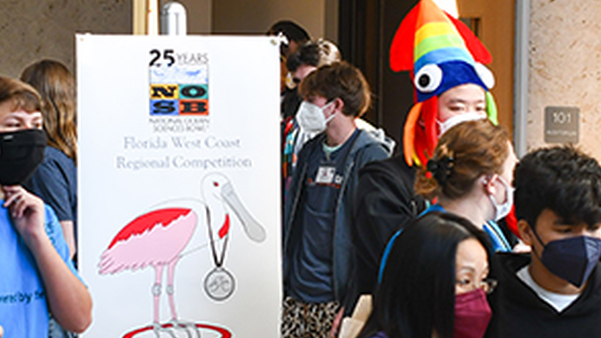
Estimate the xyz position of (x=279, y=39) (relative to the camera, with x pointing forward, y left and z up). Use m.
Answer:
(3.99, 0.06, 0.37)

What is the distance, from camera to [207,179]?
3955mm

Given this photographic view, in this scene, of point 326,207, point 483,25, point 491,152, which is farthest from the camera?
point 483,25

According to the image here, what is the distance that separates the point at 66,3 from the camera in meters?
8.25

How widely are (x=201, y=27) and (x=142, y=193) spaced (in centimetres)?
450

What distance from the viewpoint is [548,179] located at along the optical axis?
311cm

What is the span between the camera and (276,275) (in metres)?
4.05

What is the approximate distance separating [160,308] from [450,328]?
4.98 feet

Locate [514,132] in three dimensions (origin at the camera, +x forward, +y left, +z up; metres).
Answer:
(7.39, -1.14, 0.20)

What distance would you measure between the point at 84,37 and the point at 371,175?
3.41ft

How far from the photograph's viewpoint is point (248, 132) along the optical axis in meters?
3.99

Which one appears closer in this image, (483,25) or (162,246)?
(162,246)

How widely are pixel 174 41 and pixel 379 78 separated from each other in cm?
552

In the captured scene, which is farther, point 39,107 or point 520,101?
point 520,101

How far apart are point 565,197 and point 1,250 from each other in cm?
141

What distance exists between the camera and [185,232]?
3.95 meters

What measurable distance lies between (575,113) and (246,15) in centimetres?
358

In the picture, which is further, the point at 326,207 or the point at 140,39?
the point at 326,207

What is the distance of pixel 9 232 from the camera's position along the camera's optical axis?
3566 millimetres

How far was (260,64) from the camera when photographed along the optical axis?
3.99 metres

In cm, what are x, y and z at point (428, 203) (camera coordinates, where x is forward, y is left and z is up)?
(411, -38, -10)

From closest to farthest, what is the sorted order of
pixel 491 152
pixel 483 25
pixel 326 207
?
pixel 491 152 → pixel 326 207 → pixel 483 25

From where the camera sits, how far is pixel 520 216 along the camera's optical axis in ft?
10.4
